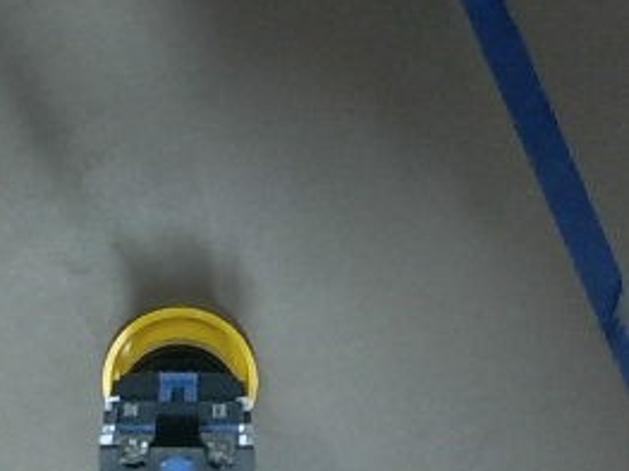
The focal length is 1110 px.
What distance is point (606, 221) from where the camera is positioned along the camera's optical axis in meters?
0.287

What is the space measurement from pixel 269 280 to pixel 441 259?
0.044 metres

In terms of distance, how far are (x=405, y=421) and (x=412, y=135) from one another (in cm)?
7.5

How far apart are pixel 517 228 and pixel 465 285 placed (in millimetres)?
19

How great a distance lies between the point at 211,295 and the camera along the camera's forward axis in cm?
28.0

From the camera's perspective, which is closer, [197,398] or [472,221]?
[197,398]

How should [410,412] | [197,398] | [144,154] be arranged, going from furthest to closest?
[410,412] → [144,154] → [197,398]

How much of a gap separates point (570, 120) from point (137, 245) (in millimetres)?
111

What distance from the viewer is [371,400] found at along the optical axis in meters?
0.291

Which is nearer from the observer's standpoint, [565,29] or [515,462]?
[565,29]

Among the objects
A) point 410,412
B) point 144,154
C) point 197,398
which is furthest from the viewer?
point 410,412

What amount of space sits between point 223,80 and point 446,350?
9.0cm

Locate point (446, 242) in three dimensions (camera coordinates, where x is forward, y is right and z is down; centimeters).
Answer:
(28.3, 3.3, 0.2)

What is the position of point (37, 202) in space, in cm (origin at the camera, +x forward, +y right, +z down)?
(26.9, -6.8, -0.8)

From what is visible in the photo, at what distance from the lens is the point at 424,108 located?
0.275 meters

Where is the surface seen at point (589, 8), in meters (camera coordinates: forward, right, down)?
(0.274, 0.066, -0.055)

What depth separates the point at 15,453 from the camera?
28.3 cm

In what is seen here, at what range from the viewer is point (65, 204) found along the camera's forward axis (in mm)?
270

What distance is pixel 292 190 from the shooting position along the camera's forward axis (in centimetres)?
27.6

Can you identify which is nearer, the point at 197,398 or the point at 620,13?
the point at 197,398

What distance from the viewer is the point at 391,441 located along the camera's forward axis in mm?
294

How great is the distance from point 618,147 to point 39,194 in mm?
144

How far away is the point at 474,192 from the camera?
281mm
